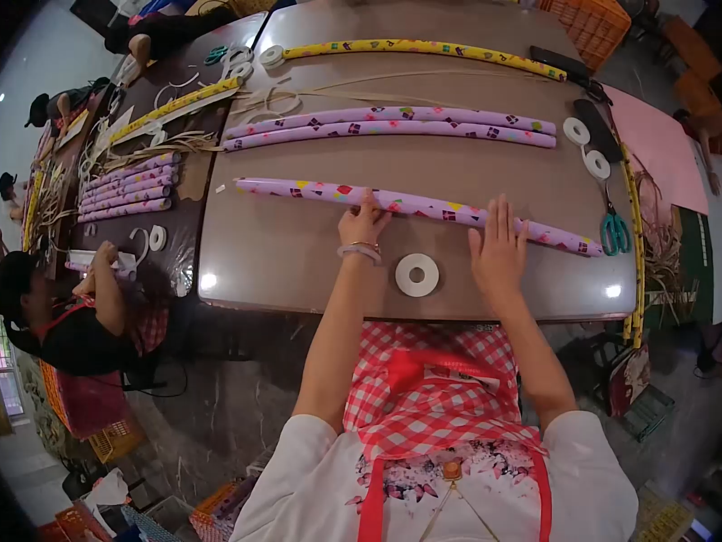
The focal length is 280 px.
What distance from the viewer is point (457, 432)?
0.245m

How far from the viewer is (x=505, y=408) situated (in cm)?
39.6

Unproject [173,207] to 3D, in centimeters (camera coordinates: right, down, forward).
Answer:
(-47.6, -15.9, 57.1)

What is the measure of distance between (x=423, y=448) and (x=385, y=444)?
40 mm

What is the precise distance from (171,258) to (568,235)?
2.781ft

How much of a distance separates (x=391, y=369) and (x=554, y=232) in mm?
392

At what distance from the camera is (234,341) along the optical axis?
4.092ft

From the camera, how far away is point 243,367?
1.356 metres

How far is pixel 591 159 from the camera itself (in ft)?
1.290

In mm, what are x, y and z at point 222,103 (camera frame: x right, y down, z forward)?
(-377, -444, 574)

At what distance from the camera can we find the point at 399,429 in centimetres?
27.3

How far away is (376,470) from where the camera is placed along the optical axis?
209 mm

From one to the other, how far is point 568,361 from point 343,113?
1.404m

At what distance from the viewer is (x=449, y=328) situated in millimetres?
538

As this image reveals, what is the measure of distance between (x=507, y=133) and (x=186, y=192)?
72.1 cm

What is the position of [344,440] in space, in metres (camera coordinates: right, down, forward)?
(-0.022, 0.205, 0.291)

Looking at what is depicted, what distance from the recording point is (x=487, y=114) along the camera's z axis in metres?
0.428

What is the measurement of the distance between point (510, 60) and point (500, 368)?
0.683 meters
